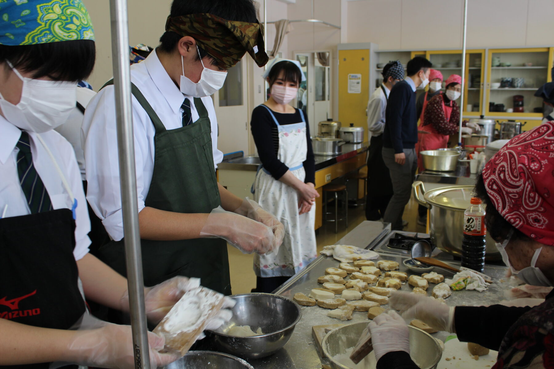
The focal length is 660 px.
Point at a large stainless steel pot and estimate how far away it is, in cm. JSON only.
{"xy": [449, 217], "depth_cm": 250.8}
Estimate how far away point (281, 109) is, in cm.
367.4
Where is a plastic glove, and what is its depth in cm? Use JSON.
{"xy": [239, 232], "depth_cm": 204.1}
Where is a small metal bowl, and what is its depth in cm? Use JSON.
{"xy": [256, 317], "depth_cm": 203.2}
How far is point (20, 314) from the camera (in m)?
1.58
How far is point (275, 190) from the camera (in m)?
3.65
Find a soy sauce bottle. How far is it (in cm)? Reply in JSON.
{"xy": [474, 236], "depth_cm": 242.2}
